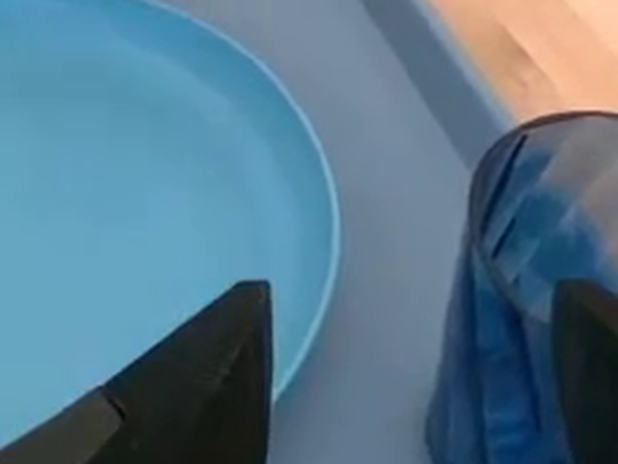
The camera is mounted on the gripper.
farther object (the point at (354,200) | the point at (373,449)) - the point at (354,200)
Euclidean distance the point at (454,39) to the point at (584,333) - 326 millimeters
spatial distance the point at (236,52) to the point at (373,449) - 167 millimeters
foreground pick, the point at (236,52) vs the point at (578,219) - the point at (578,219)
